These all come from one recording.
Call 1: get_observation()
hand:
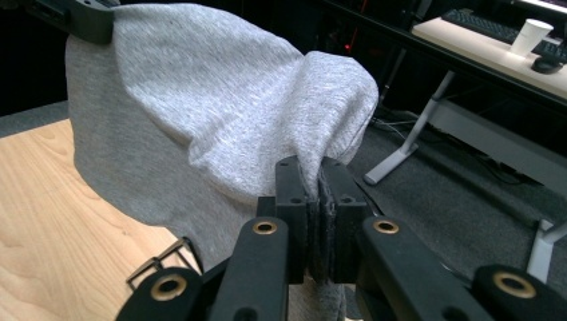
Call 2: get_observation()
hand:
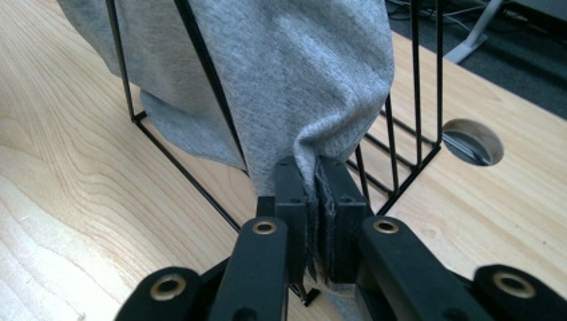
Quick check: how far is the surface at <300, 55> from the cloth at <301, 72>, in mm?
6 millimeters
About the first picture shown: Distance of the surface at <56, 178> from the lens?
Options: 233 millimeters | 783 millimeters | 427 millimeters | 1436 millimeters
427 millimeters
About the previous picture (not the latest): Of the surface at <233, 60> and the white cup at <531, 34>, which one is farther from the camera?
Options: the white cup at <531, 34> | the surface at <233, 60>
the white cup at <531, 34>
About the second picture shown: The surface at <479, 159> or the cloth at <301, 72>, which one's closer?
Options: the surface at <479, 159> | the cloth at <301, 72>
the cloth at <301, 72>
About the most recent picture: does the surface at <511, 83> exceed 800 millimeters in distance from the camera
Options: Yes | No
Yes
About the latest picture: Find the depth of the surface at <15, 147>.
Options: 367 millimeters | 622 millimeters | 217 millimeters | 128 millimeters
217 millimeters
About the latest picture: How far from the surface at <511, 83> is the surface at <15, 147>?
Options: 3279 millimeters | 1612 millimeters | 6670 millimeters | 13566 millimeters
1612 millimeters
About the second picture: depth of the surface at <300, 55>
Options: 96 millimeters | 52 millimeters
96 millimeters
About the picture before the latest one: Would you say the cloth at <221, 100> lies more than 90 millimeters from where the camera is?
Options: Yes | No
Yes
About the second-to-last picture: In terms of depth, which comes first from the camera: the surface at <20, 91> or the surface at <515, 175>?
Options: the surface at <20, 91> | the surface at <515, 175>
the surface at <20, 91>
